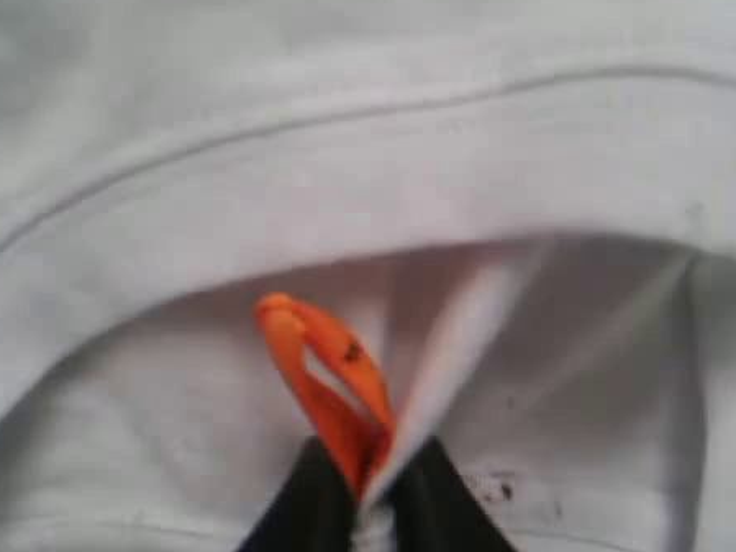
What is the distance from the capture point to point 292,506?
0.307 feet

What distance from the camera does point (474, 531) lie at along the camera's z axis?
8.9cm

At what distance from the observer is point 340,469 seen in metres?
0.102

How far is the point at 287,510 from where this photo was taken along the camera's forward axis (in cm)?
9.3
